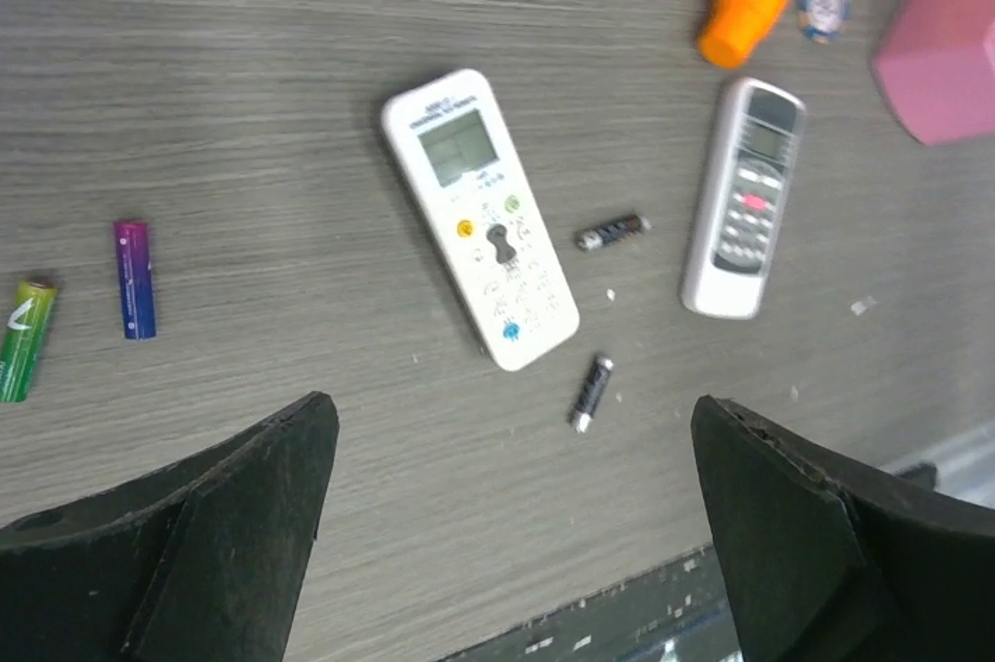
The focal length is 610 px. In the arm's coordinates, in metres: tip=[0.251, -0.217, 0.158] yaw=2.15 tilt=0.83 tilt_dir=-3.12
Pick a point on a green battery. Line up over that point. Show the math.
Green battery: pixel (35, 292)
Spot straight below the gripper: (366, 322)
Gap right in the image ≈ -0.116 m
Gap up in the image ≈ 0.022 m
Image right, in the arm's axes = (cos(yaw), sin(yaw)) = (cos(2.15), sin(2.15)) = (-0.547, 0.837)
Image up, in the arm's axes = (-sin(yaw), cos(yaw)) = (-0.837, -0.547)
Move = gap right · image right + gap up · image up = -0.116 · (-0.547, 0.837) + 0.022 · (-0.837, -0.547) = (0.045, -0.109) m
New position = tip + move = (0.251, -0.217) + (0.045, -0.109) = (0.296, -0.326) m
Length of the move = √(0.045² + (-0.109)²) = 0.118 m
Lined up before moving (within 0.02 m)? 0.118 ≥ 0.02, so no
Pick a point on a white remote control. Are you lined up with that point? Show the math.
White remote control: pixel (442, 119)
Spot straight below the gripper: (366, 322)
Gap right in the image ≈ 0.028 m
Gap up in the image ≈ 0.086 m
Image right, in the arm's axes = (cos(yaw), sin(yaw)) = (cos(2.15), sin(2.15)) = (-0.547, 0.837)
Image up, in the arm's axes = (-sin(yaw), cos(yaw)) = (-0.837, -0.547)
Move = gap right · image right + gap up · image up = 0.028 · (-0.547, 0.837) + 0.086 · (-0.837, -0.547) = (-0.087, -0.024) m
New position = tip + move = (0.251, -0.217) + (-0.087, -0.024) = (0.164, -0.241) m
Length of the move = √((-0.087)² + (-0.024)²) = 0.090 m
Lined up (within 0.02 m)? 0.090 ≥ 0.02, so no
